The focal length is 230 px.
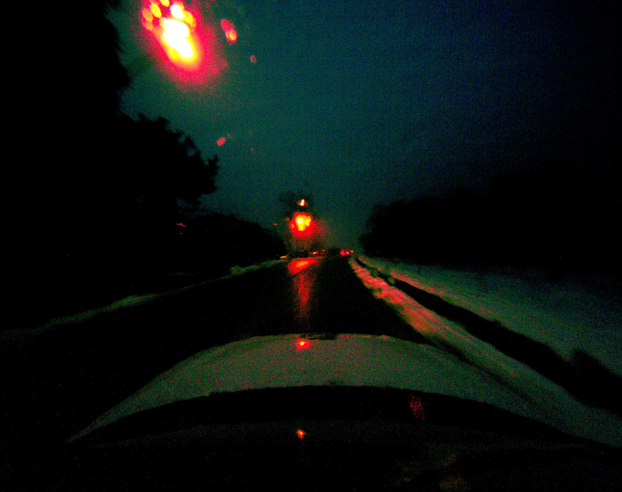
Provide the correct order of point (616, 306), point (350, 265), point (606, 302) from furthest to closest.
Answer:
point (350, 265), point (606, 302), point (616, 306)

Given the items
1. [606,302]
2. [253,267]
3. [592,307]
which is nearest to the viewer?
[592,307]

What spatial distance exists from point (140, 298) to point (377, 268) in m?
12.1

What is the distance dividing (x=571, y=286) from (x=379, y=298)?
1223 centimetres

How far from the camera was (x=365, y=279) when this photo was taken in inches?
397

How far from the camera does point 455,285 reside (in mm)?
7323

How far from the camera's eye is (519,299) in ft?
18.2

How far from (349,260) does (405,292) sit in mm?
17906

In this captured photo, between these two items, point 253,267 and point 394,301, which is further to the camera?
point 253,267

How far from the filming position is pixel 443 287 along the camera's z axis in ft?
22.8

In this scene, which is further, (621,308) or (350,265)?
(350,265)

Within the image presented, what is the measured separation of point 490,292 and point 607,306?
2.77 metres

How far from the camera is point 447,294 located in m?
6.23

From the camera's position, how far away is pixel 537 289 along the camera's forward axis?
28.7 feet

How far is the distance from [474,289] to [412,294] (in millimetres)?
1748

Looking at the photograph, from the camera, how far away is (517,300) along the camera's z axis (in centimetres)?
527

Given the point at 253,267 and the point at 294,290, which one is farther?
the point at 253,267

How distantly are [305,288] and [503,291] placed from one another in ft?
19.9

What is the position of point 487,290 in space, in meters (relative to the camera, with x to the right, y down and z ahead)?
(4.87, 1.27, 6.56)

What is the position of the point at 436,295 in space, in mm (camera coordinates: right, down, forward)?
(3377, 1391, 6500)

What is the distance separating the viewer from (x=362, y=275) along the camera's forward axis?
1165 centimetres

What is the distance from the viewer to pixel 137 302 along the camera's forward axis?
6386 mm

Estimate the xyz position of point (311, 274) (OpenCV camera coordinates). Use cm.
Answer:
(-25, 167, 1333)
